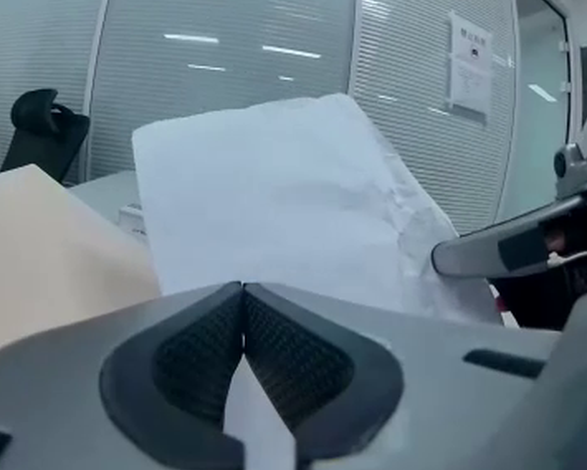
1. If I'm looking through this camera, how far away is the spot at (328, 71)?
It's 86.0 cm away.
2. When you look at this picture and think about how far things are from the camera, which would you say is nearer, the spot at (359, 12) or the spot at (70, 262)?
That would be the spot at (70, 262).
3. What is the true 3D distance from the spot at (75, 70) to the spot at (328, 71)?
Around 107.0 cm.
4. What's the additional depth of the spot at (379, 20) compared with the spot at (75, 70)?
Roughly 21.0 cm farther from the camera.
